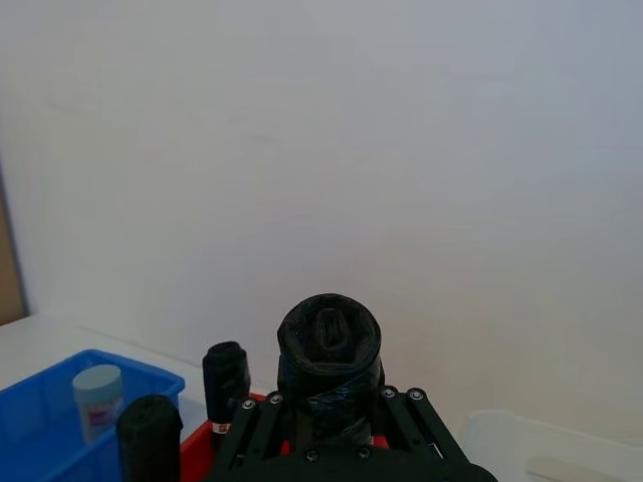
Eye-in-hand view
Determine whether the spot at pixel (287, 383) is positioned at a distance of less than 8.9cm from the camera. no
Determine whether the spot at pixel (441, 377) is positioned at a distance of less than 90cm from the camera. yes
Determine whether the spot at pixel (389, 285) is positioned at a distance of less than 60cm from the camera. yes
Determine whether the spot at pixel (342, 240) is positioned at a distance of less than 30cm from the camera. no
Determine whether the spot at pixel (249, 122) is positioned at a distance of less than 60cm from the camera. yes
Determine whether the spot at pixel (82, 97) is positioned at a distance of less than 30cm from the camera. no
